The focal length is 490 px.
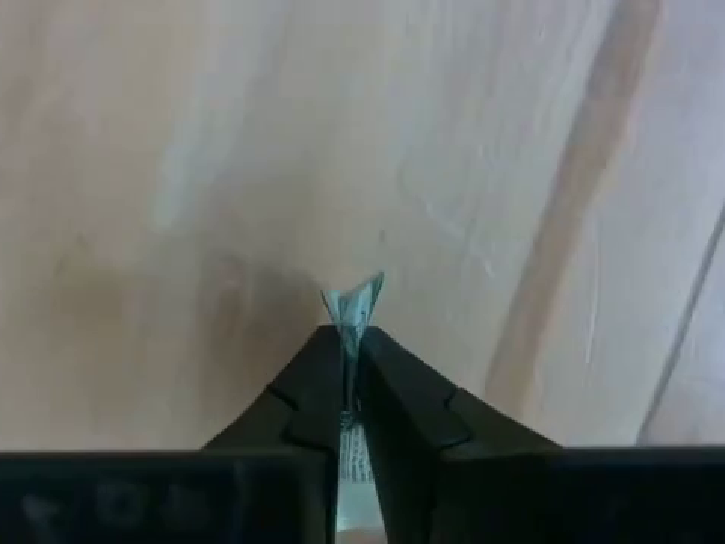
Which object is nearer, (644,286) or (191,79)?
(191,79)

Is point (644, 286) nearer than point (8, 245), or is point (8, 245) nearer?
point (8, 245)

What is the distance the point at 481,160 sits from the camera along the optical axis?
11.5 centimetres

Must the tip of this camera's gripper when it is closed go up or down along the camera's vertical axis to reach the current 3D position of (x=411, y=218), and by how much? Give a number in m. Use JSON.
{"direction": "up", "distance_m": 0.030}

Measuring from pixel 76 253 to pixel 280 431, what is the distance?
2.74 inches

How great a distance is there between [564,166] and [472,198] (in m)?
0.02

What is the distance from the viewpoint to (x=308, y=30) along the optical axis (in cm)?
10.5

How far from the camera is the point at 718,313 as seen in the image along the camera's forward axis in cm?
13.0

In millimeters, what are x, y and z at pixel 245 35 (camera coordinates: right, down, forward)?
(-25, -51, 103)

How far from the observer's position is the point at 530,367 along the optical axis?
0.403 ft

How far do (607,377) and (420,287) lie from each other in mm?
53

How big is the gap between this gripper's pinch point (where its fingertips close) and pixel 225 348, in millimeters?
30

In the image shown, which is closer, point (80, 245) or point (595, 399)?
point (80, 245)

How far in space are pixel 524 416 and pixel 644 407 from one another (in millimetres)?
31

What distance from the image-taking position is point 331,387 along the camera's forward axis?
0.249 feet

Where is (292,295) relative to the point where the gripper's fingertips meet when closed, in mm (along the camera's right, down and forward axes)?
(-15, -13, 1)

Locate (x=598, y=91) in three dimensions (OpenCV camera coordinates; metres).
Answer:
(0.054, -0.042, 0.119)

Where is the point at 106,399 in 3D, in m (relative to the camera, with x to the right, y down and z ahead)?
(-0.058, 0.029, 0.105)

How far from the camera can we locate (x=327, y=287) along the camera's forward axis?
11.2 centimetres

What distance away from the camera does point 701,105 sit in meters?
0.12

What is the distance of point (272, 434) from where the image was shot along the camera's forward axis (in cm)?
6.1

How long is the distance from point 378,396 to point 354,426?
2.3 centimetres

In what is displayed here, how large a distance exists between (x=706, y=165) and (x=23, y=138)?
0.513 feet

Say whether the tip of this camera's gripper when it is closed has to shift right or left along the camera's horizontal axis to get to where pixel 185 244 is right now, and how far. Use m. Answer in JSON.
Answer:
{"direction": "left", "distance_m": 0.038}

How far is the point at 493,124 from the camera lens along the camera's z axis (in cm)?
11.5
